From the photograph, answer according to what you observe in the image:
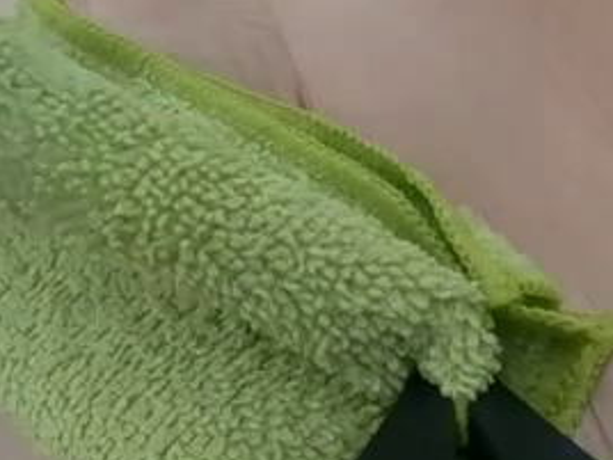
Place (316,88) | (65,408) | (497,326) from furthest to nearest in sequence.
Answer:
(316,88) > (65,408) > (497,326)

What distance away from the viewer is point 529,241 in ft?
0.39

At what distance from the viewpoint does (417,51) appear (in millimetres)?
145

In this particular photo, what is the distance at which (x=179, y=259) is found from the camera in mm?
121

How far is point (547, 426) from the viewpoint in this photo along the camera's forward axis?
3.27 inches

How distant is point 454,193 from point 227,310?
0.142 ft

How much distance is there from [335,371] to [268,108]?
5.8 cm

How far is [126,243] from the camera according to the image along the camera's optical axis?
126 millimetres

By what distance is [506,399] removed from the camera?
9.2 cm

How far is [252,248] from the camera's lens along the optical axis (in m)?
0.12

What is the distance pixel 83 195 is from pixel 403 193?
0.175ft

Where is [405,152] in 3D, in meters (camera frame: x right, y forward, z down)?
(0.018, 0.136, -0.014)

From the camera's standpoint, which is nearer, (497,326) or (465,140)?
(497,326)

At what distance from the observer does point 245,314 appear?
0.12 m

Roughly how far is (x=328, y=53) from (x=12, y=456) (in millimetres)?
99

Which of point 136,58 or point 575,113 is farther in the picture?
point 136,58

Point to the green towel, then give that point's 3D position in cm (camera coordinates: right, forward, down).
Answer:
(161, 305), at (-2.3, 12.5, 1.3)

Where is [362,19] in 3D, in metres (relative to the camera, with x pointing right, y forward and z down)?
(0.012, 0.155, -0.043)
